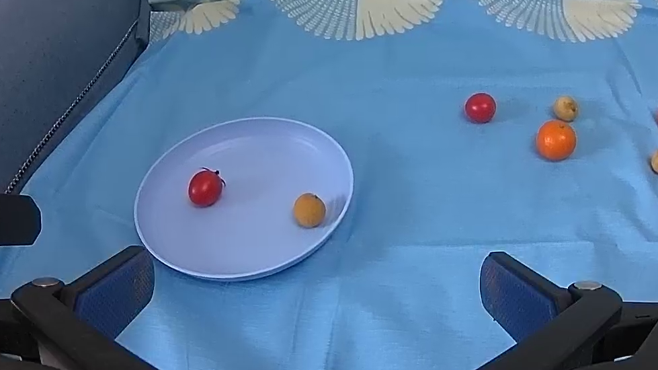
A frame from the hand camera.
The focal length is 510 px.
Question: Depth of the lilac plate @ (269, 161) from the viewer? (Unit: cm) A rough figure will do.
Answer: ~48cm

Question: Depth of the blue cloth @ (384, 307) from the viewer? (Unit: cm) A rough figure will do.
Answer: ~35cm

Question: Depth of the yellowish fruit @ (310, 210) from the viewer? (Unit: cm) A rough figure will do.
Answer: ~41cm

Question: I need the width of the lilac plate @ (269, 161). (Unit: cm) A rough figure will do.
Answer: ~19cm

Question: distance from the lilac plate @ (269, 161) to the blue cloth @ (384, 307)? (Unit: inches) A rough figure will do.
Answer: ~7in

